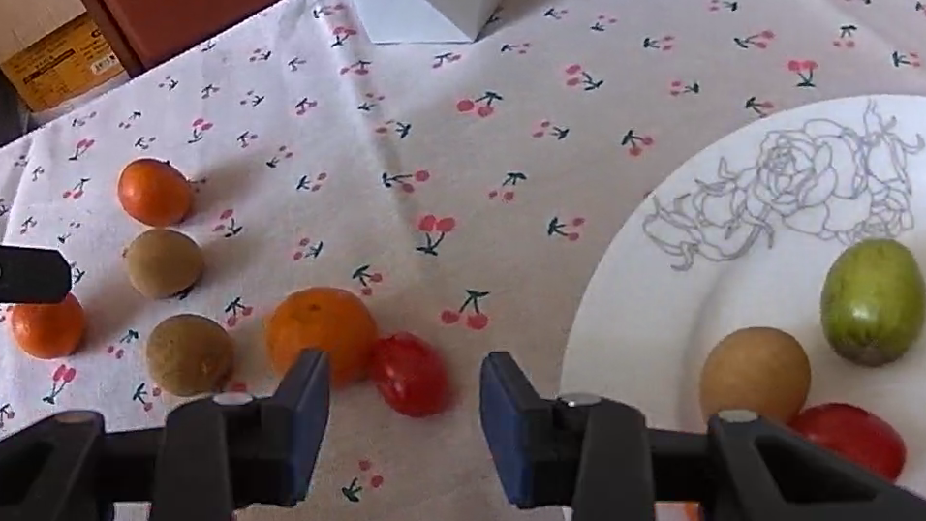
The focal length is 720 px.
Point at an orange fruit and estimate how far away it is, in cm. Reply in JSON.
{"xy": [324, 318], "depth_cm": 20.6}
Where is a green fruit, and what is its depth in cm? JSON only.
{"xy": [873, 291], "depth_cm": 14.8}
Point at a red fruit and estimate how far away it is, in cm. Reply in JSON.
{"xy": [851, 432], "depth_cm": 13.3}
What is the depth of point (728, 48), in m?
0.265
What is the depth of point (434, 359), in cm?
19.8
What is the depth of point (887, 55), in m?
0.229
